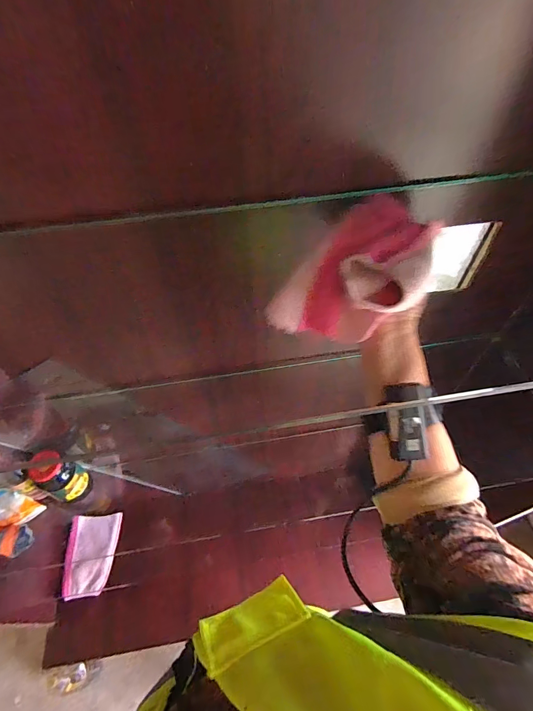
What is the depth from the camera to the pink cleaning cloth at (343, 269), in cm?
40.6
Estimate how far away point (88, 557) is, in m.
1.121
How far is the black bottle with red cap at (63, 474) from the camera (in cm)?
85.3
